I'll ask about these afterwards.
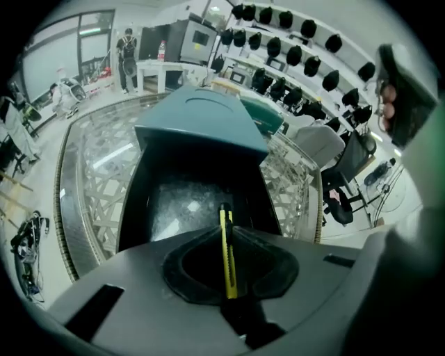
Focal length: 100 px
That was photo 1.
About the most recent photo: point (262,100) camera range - 27.8 centimetres
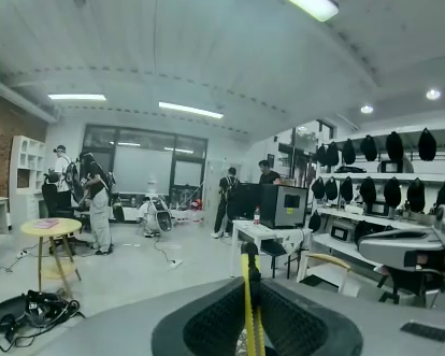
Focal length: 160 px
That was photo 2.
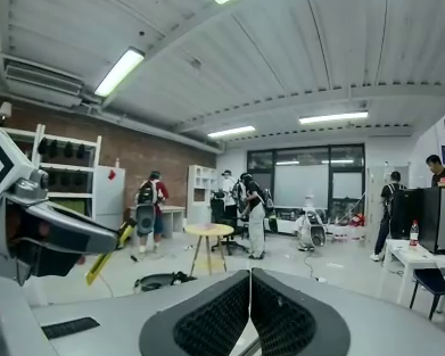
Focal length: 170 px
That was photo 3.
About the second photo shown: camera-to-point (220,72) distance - 236.7 centimetres
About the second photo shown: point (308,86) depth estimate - 221.9 centimetres
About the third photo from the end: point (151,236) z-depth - 9.8 centimetres
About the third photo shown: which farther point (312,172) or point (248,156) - Point (248,156)
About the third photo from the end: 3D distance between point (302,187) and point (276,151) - 13.5 centimetres
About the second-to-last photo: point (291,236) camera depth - 153.2 centimetres
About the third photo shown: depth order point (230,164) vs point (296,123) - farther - Point (230,164)
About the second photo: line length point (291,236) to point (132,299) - 178.0 centimetres
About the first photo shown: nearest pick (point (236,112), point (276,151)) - Point (236,112)
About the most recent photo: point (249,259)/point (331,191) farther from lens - Point (331,191)
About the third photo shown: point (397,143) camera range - 278.6 centimetres
